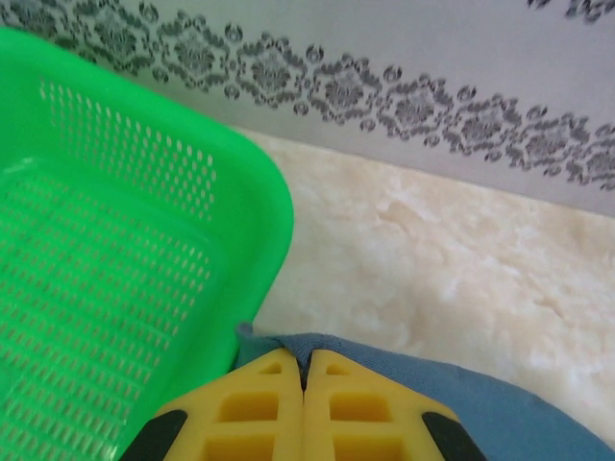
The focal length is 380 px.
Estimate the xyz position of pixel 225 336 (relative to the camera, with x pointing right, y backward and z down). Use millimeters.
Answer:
(-36, -182, 50)

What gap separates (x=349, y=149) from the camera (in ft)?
1.178

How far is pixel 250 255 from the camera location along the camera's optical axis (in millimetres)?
216

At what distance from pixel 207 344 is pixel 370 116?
0.229 m

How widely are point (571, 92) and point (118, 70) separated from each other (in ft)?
1.157

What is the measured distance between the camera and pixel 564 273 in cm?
35.2

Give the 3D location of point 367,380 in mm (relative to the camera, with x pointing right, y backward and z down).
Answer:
(13, -75, 29)

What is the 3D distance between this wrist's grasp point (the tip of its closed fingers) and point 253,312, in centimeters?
10.1

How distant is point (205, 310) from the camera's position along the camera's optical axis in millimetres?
278

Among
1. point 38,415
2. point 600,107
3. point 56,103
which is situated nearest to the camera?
point 38,415

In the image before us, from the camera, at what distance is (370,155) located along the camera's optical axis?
1.187 ft

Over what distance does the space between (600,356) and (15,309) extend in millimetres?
461

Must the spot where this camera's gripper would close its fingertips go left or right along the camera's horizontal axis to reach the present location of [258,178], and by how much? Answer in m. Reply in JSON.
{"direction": "left", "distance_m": 0.026}

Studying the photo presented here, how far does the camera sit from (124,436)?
9.33 inches

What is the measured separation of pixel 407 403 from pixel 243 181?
0.611 feet

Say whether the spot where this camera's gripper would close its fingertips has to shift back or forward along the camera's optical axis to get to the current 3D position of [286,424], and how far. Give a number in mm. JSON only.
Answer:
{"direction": "back", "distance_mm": 33}

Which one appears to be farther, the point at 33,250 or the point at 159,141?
the point at 33,250

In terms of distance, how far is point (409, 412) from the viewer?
0.209ft

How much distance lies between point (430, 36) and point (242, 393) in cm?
25.9

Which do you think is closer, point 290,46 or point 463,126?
point 290,46

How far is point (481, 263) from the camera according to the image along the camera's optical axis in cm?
34.0

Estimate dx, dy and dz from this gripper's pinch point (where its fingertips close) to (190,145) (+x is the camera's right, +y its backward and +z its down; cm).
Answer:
(-7.0, -14.4, -9.0)

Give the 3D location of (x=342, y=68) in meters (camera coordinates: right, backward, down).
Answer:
(0.031, -0.282, -0.124)

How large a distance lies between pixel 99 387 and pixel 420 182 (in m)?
0.314

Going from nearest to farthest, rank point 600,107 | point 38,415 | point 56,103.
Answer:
point 38,415 < point 56,103 < point 600,107

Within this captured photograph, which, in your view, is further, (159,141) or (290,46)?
(290,46)

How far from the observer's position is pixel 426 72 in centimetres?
27.4
